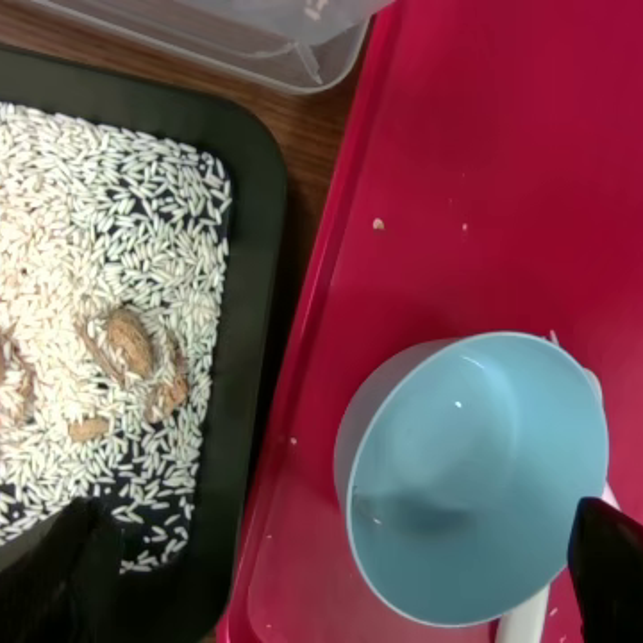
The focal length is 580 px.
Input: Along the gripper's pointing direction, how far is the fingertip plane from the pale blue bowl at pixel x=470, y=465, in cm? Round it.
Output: 14cm
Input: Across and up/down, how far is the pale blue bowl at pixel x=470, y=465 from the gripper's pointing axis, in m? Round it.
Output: right by 0.06m; down by 0.11m
